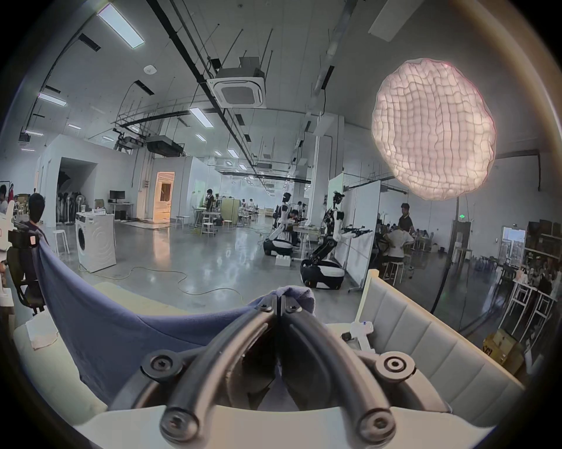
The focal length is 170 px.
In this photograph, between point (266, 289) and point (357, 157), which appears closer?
point (266, 289)

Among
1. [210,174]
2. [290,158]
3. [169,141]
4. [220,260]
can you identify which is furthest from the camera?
[290,158]

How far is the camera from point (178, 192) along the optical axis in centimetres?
598.5

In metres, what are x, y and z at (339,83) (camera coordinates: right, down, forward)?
(1.607, -3.907, 3.320)

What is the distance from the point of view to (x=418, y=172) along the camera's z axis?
0.755m

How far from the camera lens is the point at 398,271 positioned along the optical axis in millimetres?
2707

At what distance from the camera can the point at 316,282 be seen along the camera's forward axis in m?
2.390

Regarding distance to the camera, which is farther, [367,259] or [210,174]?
[210,174]

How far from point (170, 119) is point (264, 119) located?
398.7 cm

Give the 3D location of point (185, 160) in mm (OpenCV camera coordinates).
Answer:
(-4027, -2683, 5900)

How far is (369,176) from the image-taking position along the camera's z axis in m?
6.474

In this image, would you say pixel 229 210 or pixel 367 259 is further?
pixel 229 210

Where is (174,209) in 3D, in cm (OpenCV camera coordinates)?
(-448.7, -64.6, 602.5)

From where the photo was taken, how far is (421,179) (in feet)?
2.456

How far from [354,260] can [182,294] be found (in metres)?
2.844

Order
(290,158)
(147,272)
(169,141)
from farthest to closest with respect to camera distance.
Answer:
1. (290,158)
2. (169,141)
3. (147,272)

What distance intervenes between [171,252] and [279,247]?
7.980 feet

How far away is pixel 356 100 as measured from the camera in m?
3.901

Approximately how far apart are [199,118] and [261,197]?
416.2 centimetres

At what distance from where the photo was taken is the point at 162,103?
3889 mm

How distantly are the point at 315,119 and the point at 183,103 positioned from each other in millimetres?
4798

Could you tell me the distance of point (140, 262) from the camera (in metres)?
2.248

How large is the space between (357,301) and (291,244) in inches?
89.13
